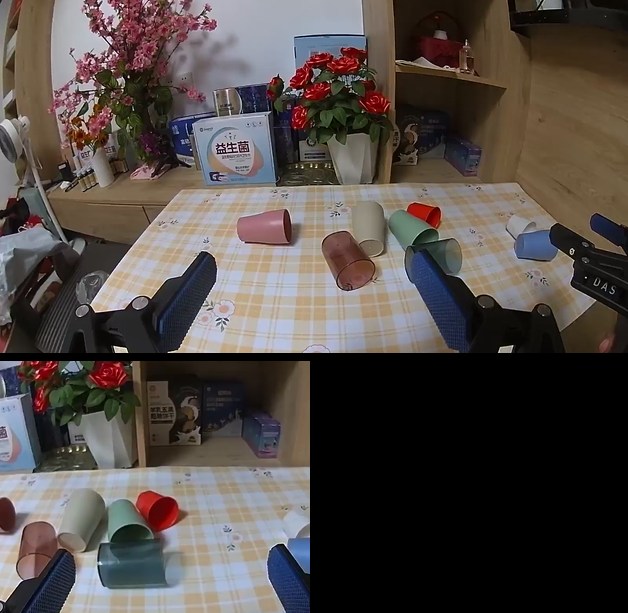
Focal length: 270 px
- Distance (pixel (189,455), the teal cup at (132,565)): 53.5 centimeters.
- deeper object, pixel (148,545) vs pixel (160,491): Pixel (160,491).
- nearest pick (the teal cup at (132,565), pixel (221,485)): The teal cup at (132,565).
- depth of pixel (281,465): 74.9 centimeters.
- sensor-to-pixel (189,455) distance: 82.8 centimeters.
